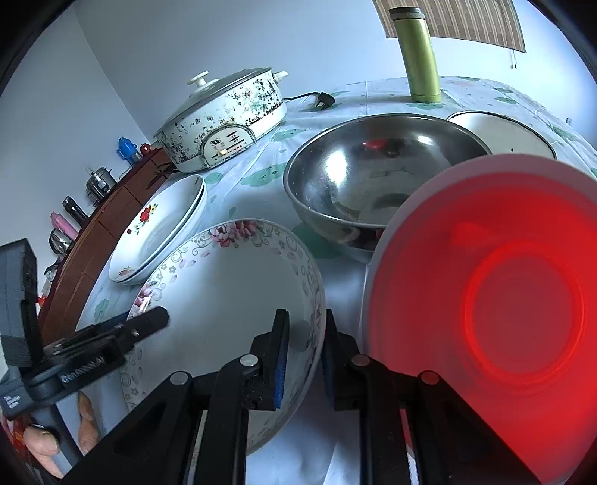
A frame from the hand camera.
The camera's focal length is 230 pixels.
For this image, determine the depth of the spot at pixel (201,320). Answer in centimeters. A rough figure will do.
16 centimetres.
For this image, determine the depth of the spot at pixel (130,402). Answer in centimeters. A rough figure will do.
11 centimetres.
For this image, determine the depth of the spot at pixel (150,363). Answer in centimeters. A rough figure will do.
14 centimetres.
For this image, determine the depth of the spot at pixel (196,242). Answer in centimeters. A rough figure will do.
18 centimetres.
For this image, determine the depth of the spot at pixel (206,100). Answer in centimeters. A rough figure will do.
28 centimetres.
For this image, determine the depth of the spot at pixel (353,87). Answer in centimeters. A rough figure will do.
46 centimetres.
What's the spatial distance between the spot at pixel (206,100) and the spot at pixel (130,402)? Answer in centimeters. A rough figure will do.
39 centimetres.
